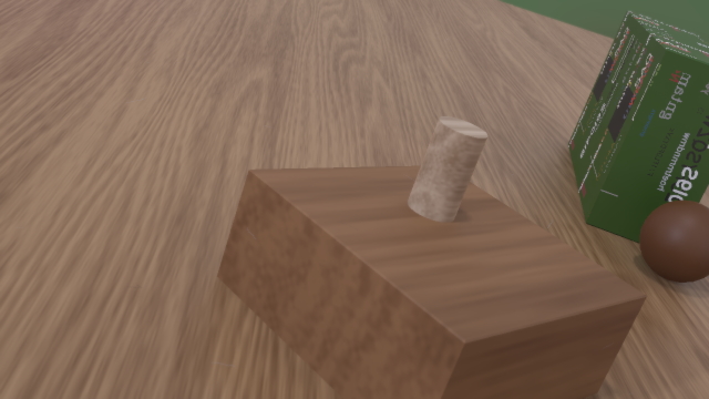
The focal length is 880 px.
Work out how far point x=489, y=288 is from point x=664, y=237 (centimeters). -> 19.1 cm
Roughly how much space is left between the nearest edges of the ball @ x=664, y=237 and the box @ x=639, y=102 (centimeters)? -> 1.6 cm
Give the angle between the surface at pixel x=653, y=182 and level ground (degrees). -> 90 deg
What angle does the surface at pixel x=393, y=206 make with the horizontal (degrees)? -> 0 deg
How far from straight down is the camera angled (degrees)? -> 69 deg
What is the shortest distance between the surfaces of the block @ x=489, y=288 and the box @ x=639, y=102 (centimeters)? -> 14.7 cm
